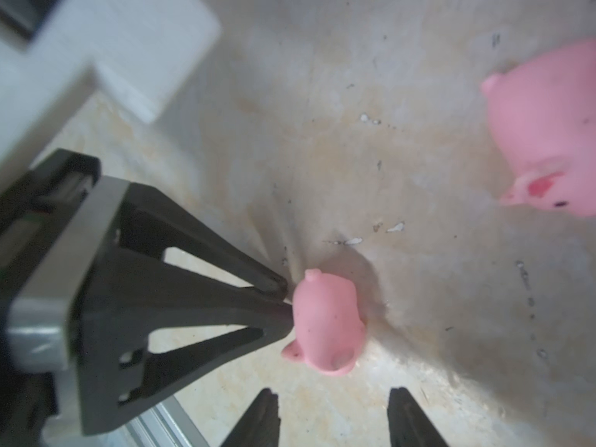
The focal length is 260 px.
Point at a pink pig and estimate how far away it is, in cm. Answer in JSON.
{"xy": [330, 328], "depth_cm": 10.9}
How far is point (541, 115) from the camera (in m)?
0.069
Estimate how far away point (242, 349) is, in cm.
11.7
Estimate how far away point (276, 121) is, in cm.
13.7
